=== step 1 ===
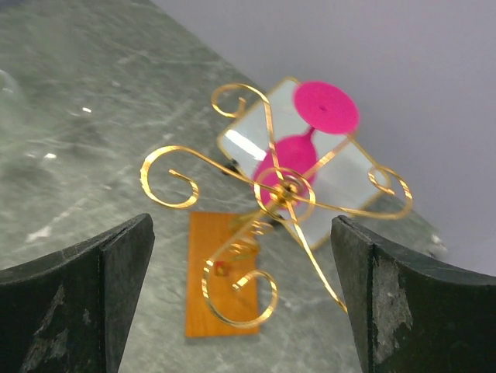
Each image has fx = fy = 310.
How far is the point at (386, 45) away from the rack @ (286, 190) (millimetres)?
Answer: 421mm
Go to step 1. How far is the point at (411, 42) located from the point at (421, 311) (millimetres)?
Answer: 562mm
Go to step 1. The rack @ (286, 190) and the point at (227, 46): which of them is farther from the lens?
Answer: The point at (227, 46)
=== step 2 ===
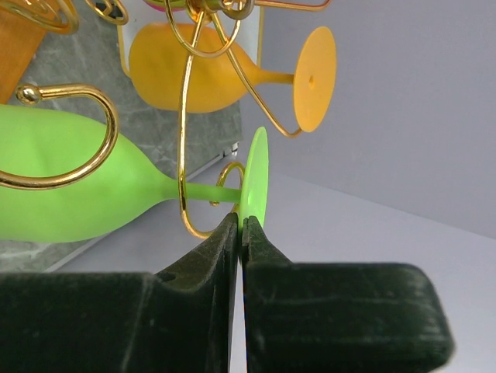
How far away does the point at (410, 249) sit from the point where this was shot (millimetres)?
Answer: 499mm
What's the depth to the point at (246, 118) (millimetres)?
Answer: 724mm
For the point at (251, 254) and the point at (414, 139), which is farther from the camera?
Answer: The point at (414, 139)
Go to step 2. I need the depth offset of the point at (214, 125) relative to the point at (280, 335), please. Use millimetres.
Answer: 630mm
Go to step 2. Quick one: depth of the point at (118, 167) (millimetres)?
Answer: 157mm
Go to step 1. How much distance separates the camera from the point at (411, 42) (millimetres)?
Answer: 511mm
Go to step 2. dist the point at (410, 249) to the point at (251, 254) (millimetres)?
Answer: 490mm
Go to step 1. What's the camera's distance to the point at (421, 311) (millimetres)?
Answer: 73mm
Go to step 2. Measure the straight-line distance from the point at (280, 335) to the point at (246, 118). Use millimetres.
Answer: 713mm
